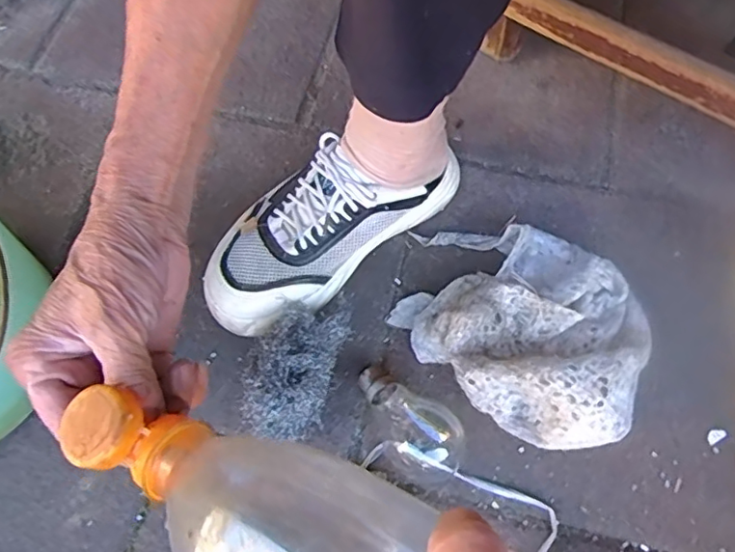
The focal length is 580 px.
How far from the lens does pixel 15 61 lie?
618 millimetres

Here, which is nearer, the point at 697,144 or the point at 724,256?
the point at 724,256

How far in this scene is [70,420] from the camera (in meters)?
0.242

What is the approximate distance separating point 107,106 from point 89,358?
40.5 centimetres

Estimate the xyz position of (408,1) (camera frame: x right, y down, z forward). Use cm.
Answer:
(1.9, -12.7, 26.6)

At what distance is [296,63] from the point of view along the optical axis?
0.606 meters

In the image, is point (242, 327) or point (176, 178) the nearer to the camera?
point (176, 178)

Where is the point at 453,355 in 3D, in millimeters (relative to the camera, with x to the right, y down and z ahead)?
(65, 60, 437)

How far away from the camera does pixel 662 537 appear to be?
16.61 inches

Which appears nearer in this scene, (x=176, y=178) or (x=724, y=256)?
(x=176, y=178)

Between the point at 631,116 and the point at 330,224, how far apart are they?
34.2cm

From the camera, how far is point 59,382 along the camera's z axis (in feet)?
0.855

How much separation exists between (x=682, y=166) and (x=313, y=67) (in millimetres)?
377

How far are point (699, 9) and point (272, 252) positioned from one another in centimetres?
54.4

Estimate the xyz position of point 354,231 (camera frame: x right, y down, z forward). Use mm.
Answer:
(-10, -35, 453)

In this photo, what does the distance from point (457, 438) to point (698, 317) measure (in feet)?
0.780

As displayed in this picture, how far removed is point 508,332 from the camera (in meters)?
0.451

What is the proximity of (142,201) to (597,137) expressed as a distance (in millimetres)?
448

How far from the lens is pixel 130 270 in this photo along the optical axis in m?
0.268

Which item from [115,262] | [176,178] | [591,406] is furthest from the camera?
[591,406]

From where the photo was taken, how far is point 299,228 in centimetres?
45.0

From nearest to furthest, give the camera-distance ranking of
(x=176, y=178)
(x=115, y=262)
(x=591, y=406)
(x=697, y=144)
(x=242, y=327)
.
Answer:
(x=115, y=262) < (x=176, y=178) < (x=591, y=406) < (x=242, y=327) < (x=697, y=144)

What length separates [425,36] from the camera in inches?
11.09
